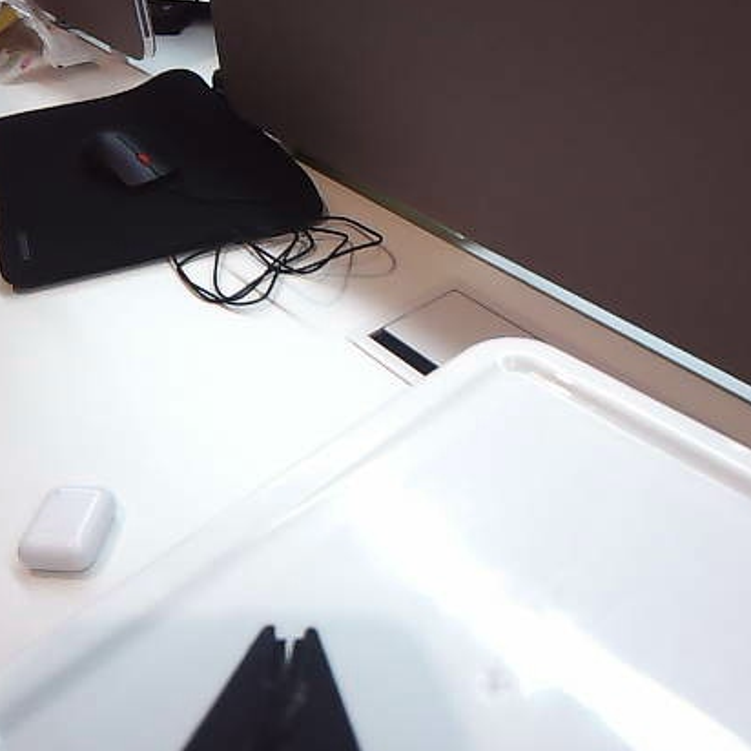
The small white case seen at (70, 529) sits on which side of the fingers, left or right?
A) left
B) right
A) left
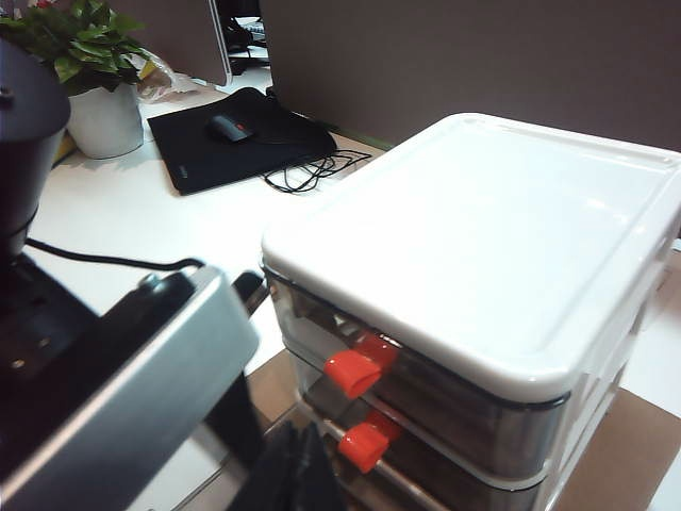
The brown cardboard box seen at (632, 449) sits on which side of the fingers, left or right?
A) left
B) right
B) right
